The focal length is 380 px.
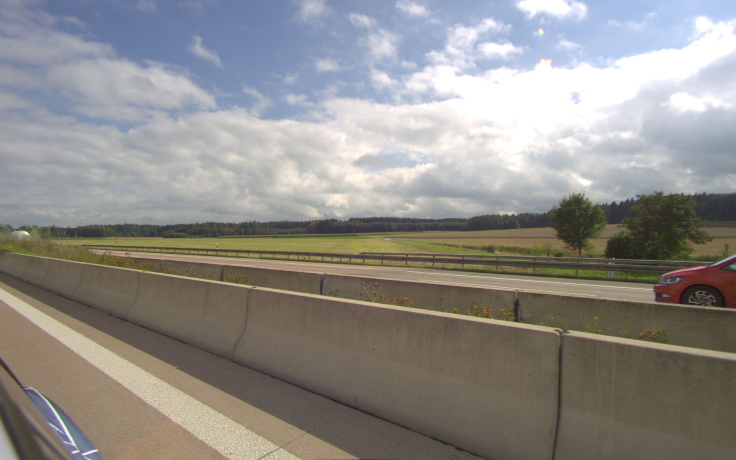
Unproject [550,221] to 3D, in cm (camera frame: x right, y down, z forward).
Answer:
(2143, -80, 4359)

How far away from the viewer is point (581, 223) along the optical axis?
40100 mm

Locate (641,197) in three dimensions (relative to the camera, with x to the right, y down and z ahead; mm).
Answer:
(25092, -2708, 34328)

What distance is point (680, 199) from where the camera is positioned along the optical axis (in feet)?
107

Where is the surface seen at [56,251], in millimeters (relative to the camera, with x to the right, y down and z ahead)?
(-12102, 873, 15143)

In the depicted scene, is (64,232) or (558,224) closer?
(64,232)

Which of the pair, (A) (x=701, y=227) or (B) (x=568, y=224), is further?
(B) (x=568, y=224)

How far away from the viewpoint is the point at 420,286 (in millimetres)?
12637

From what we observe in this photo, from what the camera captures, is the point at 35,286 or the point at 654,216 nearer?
the point at 35,286

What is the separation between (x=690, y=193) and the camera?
32899 mm

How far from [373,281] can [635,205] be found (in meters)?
32.0

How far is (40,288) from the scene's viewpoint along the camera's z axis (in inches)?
435

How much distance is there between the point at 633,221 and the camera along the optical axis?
111 ft

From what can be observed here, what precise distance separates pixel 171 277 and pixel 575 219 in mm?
41998

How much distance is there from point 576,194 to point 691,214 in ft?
37.2

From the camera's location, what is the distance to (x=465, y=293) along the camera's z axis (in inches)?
451

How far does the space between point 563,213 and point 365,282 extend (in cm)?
3570

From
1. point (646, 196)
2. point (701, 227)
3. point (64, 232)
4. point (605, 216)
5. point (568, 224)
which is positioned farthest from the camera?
point (568, 224)

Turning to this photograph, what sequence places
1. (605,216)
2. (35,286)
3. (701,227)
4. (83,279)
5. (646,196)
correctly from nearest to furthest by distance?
(83,279), (35,286), (701,227), (646,196), (605,216)

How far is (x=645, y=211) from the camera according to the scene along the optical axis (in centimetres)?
3388

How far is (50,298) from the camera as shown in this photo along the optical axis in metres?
9.36

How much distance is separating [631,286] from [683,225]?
23.9m

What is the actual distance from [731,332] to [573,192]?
43.5m
